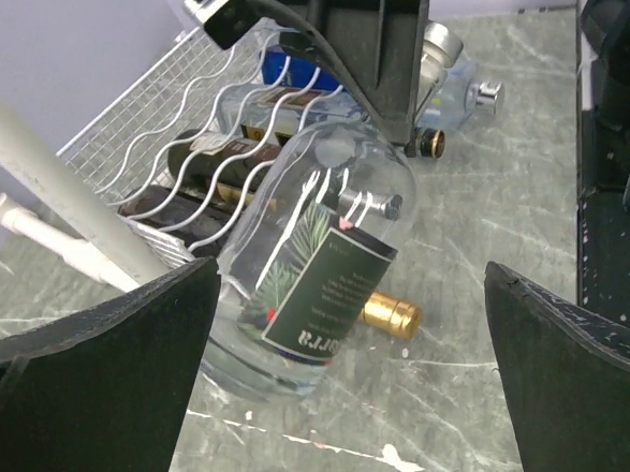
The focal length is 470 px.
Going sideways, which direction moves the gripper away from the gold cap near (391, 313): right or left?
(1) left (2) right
(1)
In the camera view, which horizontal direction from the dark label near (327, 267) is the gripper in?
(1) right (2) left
(1)
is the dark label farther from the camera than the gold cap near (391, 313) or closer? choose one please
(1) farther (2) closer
(2)
